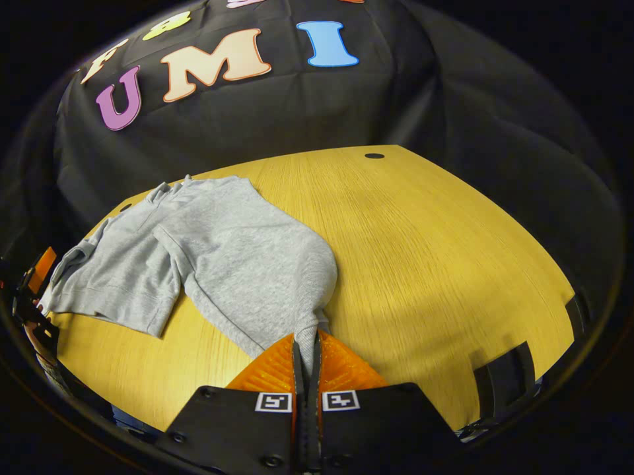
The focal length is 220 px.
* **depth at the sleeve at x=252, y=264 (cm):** 23.3
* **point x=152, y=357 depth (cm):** 13.6
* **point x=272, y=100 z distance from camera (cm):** 51.8
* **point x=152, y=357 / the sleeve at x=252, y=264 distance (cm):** 17.9
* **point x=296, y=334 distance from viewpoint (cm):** 13.1
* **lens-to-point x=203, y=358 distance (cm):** 14.4
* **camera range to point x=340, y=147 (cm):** 65.0
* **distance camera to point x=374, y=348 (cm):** 14.6
